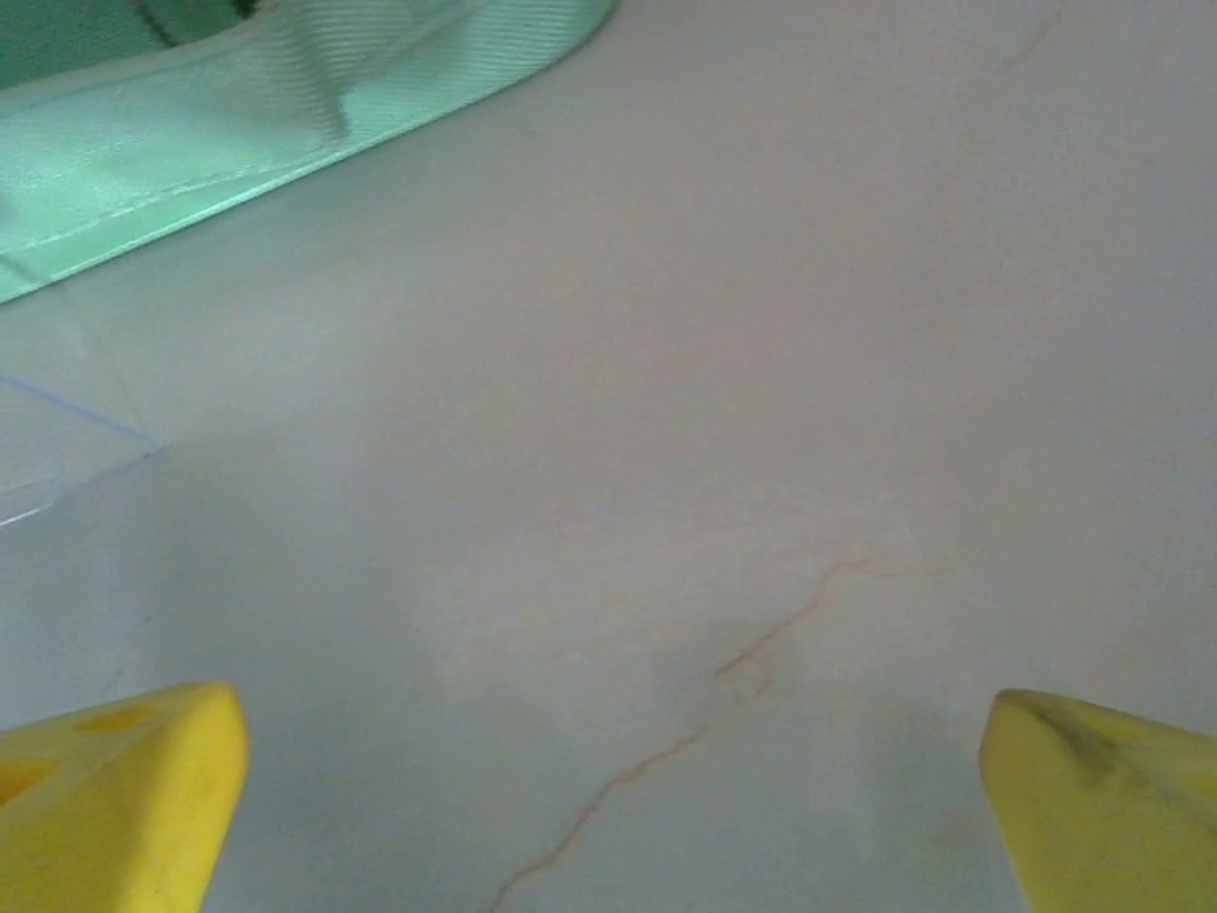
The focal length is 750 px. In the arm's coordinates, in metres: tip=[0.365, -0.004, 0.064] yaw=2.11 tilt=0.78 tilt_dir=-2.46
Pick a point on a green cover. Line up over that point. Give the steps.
Green cover: pixel (134, 137)
Spot straight below the gripper: (649, 713)
Gap right in the image ~ -0.094 m
Gap up in the image ~ 0.104 m
Image right, in the arm's axes = (cos(yaw), sin(yaw)) = (cos(2.11), sin(2.11)) = (-0.513, 0.858)
Image up, in the arm's axes = (-sin(yaw), cos(yaw)) = (-0.858, -0.513)
Move = gap right * image right + gap up * image up = -0.094 * (-0.513, 0.858) + 0.104 * (-0.858, -0.513) = (-0.041, -0.134) m
Goal = tip + move = (0.365, -0.004) + (-0.041, -0.134) = (0.324, -0.138) m
Distance to move = sqrt((-0.041)**2 + (-0.134)**2) = 0.140 m
Already lined up (within 0.02 m)? 0.140 >= 0.02, so no
